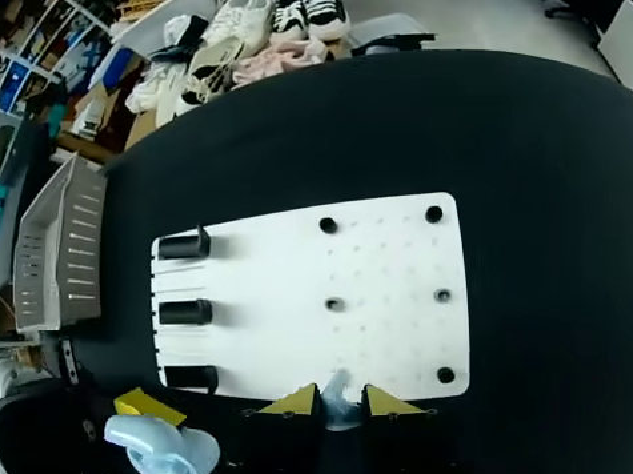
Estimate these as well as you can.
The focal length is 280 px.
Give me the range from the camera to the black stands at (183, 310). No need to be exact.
22 cm
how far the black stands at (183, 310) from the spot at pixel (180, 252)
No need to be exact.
5 cm
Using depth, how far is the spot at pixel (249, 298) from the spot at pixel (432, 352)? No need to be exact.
15 cm
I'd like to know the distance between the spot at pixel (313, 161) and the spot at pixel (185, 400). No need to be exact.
27 cm
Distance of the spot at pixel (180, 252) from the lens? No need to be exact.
23 cm
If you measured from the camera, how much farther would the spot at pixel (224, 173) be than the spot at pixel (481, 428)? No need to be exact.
11 cm
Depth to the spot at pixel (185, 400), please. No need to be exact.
24 cm
